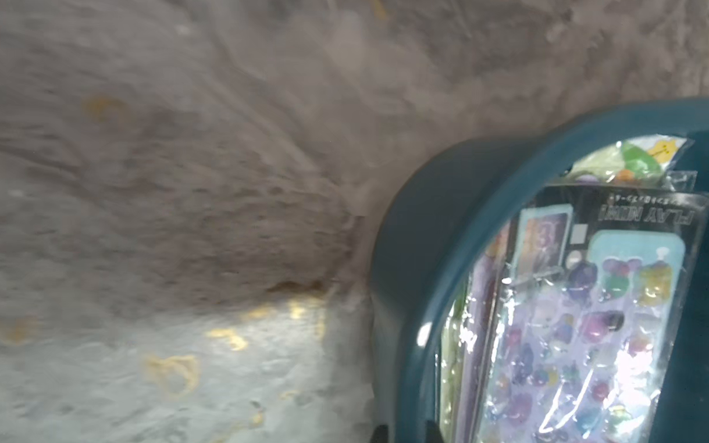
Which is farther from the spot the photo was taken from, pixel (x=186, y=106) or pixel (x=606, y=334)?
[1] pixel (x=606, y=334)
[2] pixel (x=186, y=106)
1
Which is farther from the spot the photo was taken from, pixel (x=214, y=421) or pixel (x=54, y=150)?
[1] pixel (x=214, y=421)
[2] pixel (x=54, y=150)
1
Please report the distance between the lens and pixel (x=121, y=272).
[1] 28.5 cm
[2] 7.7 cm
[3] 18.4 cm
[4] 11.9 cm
4
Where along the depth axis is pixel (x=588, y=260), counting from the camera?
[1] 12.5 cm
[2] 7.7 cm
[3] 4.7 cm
1
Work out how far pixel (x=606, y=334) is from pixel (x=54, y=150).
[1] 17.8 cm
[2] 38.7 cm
1
